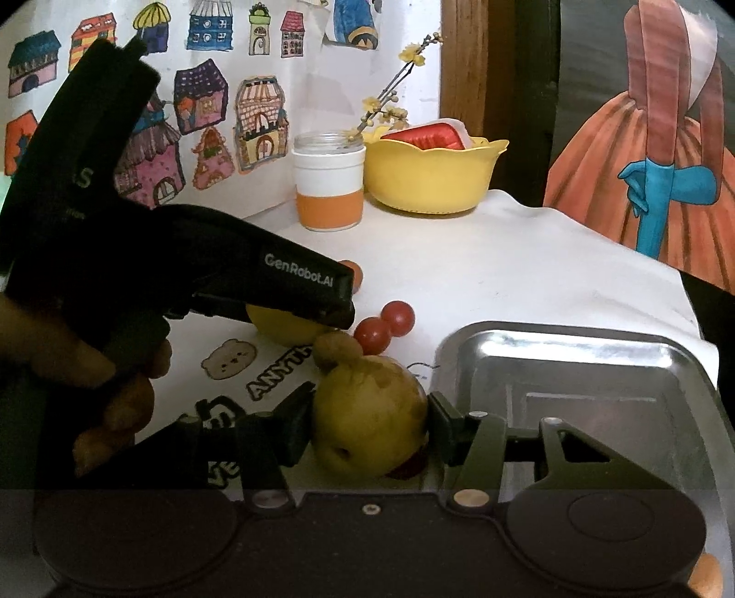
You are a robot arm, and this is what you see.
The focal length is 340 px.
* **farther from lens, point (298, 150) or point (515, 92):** point (515, 92)
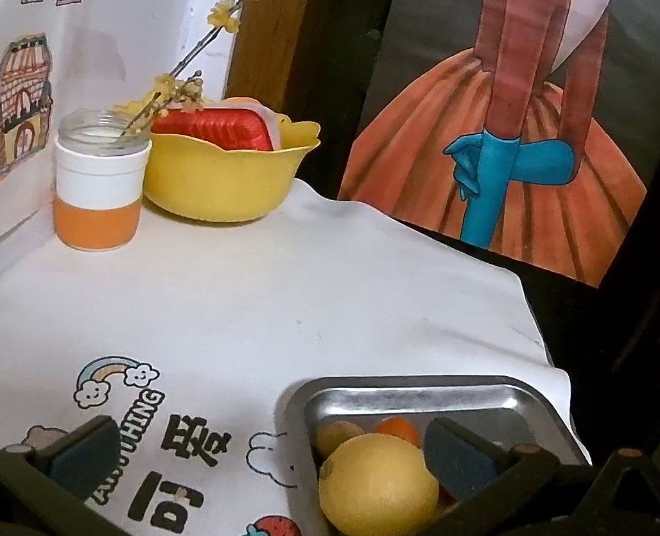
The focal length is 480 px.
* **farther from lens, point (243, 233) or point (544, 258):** point (544, 258)
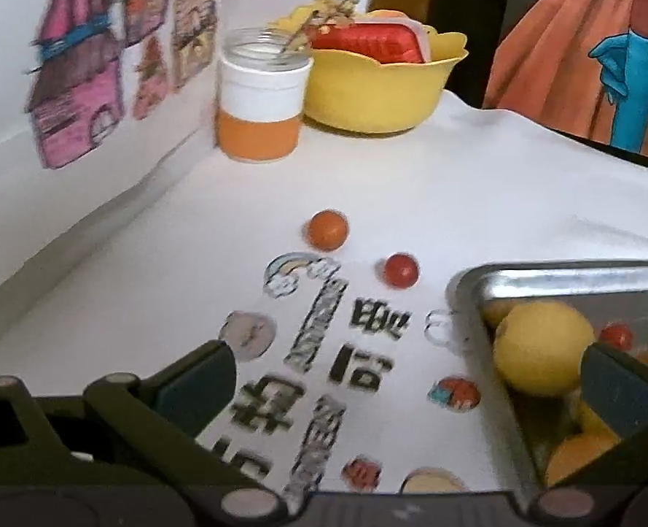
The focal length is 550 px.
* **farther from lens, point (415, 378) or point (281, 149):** point (281, 149)
